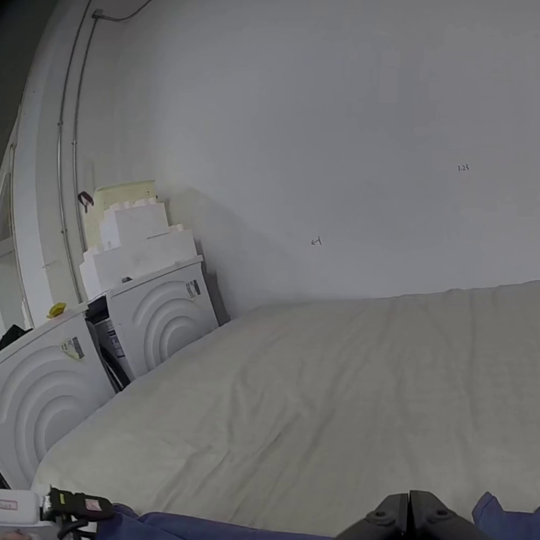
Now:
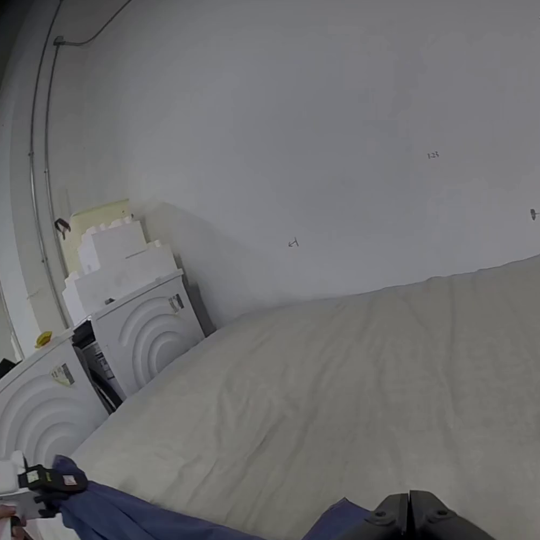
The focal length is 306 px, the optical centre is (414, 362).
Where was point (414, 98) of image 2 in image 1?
[449, 109]
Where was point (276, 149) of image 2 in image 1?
[308, 146]
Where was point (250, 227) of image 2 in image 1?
[275, 221]
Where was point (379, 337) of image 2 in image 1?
[398, 344]
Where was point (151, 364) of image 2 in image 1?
[163, 347]
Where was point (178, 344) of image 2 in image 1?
[191, 330]
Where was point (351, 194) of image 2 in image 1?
[379, 198]
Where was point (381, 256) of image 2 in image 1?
[403, 263]
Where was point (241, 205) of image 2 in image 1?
[267, 198]
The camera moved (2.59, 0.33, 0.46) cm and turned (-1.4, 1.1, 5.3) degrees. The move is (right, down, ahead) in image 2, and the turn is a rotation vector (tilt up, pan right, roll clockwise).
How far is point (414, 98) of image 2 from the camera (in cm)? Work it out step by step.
Match in image 1: (449, 109)
Lens distortion: too large to triangulate
Depth ≈ 85.8 cm
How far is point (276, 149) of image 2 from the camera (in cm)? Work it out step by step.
Match in image 1: (308, 146)
Lens distortion: too large to triangulate
Depth ≈ 97.5 cm
